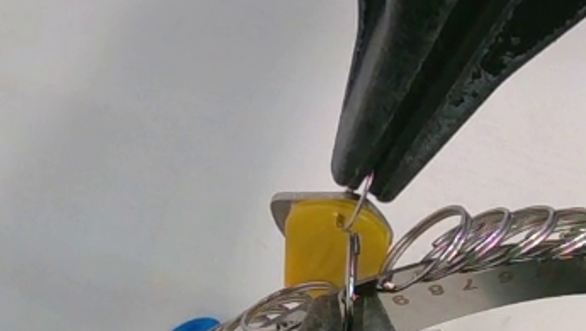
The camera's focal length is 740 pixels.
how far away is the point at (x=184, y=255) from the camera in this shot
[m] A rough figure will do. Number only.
0.28

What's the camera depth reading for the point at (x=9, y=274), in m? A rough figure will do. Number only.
0.28

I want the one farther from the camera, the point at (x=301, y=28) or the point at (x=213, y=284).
point at (x=301, y=28)

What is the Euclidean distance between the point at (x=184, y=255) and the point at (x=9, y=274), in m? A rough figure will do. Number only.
0.06

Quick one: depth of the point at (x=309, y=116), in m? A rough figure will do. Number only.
0.32

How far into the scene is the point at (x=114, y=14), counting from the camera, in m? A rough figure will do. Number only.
0.36

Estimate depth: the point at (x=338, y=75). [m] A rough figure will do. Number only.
0.33

